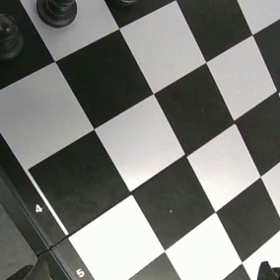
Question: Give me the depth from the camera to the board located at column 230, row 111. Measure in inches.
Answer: About 7.4 in.

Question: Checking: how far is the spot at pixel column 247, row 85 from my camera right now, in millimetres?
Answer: 193 mm from the camera.

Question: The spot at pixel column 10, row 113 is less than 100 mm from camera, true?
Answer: no

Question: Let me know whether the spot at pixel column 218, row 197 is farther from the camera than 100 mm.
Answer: yes

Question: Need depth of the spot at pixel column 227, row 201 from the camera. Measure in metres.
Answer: The camera is 0.188 m from the spot at pixel column 227, row 201.

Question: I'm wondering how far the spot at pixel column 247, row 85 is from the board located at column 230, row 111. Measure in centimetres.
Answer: Just about 1.7 cm.

